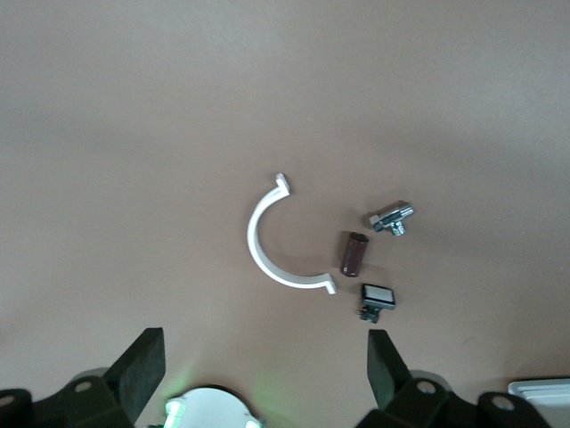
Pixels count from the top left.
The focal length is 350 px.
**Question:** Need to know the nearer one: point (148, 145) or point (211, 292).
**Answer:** Point (148, 145)

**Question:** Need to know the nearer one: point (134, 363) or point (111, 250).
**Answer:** Point (134, 363)

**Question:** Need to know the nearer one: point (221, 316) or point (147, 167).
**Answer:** Point (147, 167)

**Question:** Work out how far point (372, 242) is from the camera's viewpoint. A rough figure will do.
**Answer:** 52 centimetres

